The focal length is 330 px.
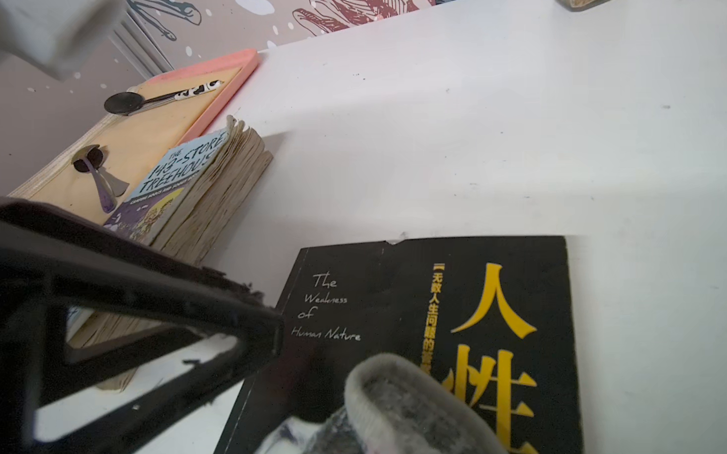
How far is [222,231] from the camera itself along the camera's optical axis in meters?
0.26

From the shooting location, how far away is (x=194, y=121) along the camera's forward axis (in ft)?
1.36

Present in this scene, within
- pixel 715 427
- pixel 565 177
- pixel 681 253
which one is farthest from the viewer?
pixel 565 177

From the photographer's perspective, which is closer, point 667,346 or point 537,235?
point 667,346

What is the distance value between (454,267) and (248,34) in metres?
0.55

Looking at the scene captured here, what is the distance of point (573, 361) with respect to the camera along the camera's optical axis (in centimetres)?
10.9

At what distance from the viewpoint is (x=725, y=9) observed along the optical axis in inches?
7.86

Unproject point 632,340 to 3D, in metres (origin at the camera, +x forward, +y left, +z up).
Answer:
(0.108, -0.095, -0.037)

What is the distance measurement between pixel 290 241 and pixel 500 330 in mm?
141

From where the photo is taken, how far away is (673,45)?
19.8cm

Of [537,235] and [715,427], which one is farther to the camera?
[537,235]

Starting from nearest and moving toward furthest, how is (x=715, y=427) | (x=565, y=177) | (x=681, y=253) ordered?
1. (x=715, y=427)
2. (x=681, y=253)
3. (x=565, y=177)

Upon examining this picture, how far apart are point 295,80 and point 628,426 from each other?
421 millimetres

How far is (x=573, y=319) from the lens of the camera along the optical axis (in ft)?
0.39

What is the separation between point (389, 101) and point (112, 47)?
0.65m

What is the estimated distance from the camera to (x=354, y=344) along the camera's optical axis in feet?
0.47

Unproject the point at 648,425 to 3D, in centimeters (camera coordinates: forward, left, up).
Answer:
(9.6, -9.1, -5.9)

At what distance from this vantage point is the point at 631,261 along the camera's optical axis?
12.3cm

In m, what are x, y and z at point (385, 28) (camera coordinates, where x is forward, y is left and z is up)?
(0.416, -0.030, 0.227)

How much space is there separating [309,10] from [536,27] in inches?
12.78

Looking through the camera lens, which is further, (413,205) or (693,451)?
(413,205)

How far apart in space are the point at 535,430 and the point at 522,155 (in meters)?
0.14

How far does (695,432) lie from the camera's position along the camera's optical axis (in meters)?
0.09
